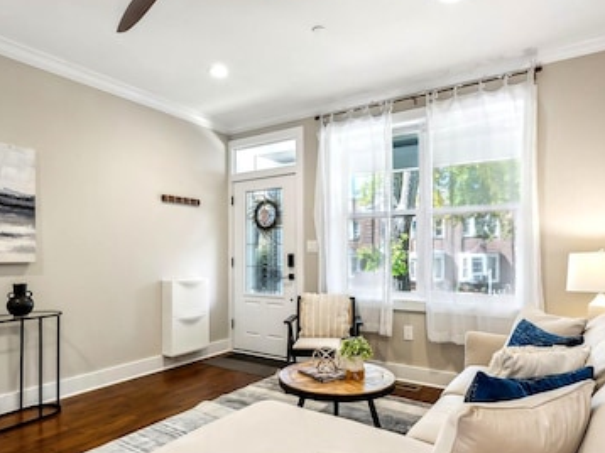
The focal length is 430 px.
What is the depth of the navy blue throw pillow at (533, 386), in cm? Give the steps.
Edge pixels: (468, 385), (593, 380)
Actual size ≈ 33.0 cm
Apparent size = sqrt((593 - 468)^2 + (385 - 380)^2) = 125 px
Depth = focal length * actual size / apparent size = 430 * 33.0 / 125 = 113.5 cm
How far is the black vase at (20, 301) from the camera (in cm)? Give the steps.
Edge pixels: (20, 282), (20, 317)
Actual size ≈ 24.1 cm
Apparent size = 317 - 282 = 35 px
Depth = focal length * actual size / apparent size = 430 * 24.1 / 35 = 296.1 cm
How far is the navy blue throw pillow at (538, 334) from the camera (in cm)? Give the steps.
Edge pixels: (510, 334), (582, 335)
Actual size ≈ 37.1 cm
Apparent size = sqrt((582 - 510)^2 + (335 - 334)^2) = 72 px
Depth = focal length * actual size / apparent size = 430 * 37.1 / 72 = 221.6 cm
